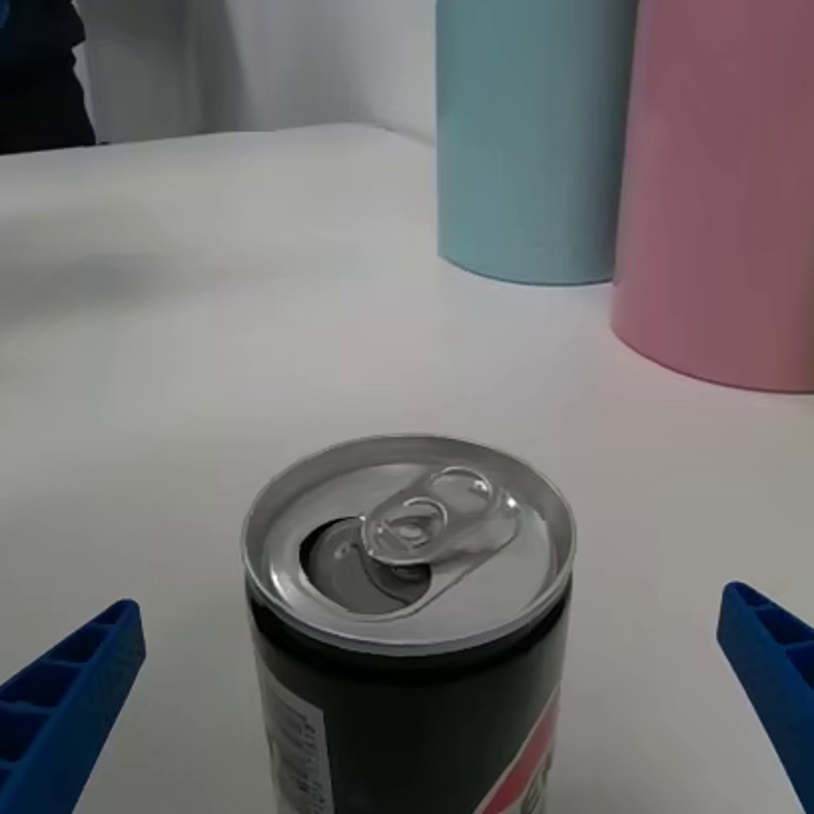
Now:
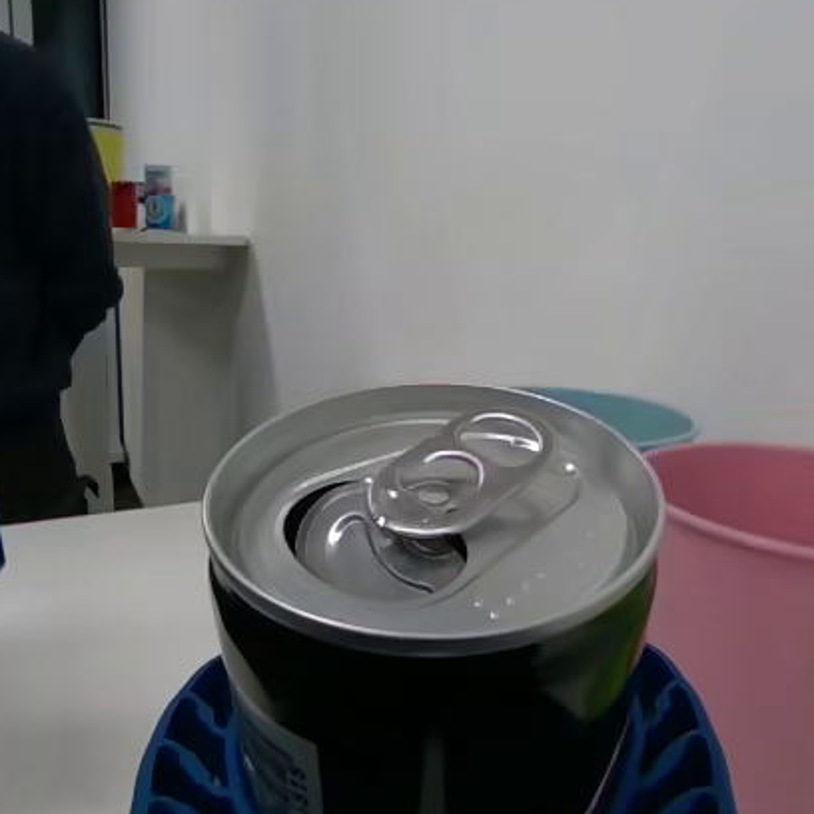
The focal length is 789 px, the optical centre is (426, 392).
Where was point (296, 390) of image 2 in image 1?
[265, 49]
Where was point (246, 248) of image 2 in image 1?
out of view
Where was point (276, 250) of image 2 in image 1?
out of view
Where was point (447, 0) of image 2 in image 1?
out of view
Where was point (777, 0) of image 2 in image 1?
out of view
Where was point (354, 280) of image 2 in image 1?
out of view
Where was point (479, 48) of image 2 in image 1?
out of view
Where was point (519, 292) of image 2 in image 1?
out of view
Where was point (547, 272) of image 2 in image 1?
out of view
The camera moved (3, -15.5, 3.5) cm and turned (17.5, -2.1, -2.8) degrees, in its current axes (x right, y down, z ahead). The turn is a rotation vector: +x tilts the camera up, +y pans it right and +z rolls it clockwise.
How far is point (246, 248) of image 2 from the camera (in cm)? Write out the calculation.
In image 1: out of view, so can't triangulate
Depth ≈ 155.9 cm
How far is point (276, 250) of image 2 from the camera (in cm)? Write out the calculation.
In image 1: out of view, so can't triangulate
Depth ≈ 139.4 cm
